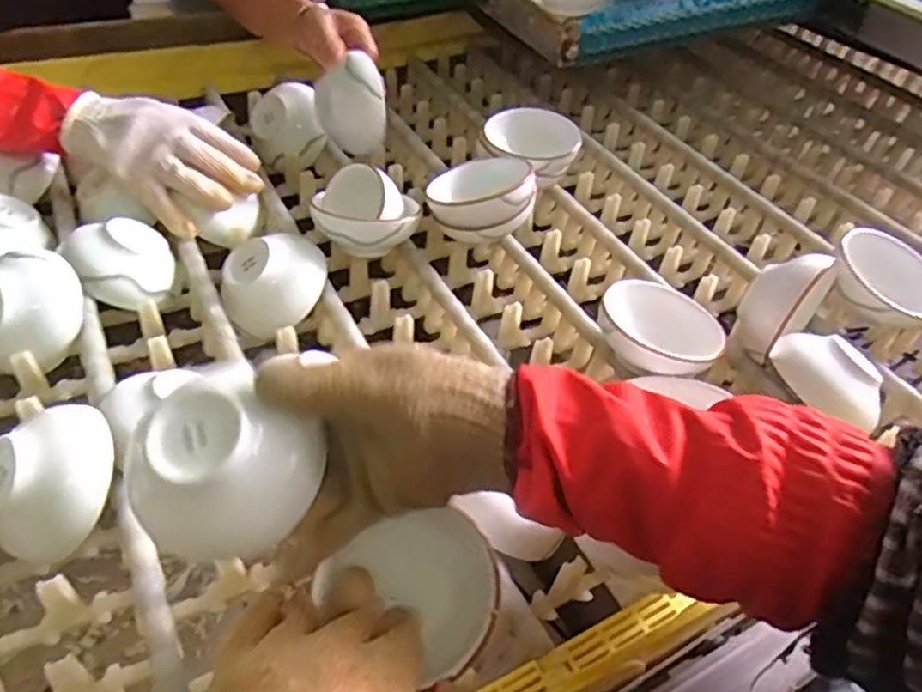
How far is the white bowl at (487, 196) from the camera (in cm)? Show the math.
Endpoints: (424, 196), (536, 196)
Actual size: about 11.7 cm
Apparent size = 536 - 424 = 112 px
Focal length: about 670 px
Depth = focal length * actual size / apparent size = 670 * 11.7 / 112 = 70.0 cm
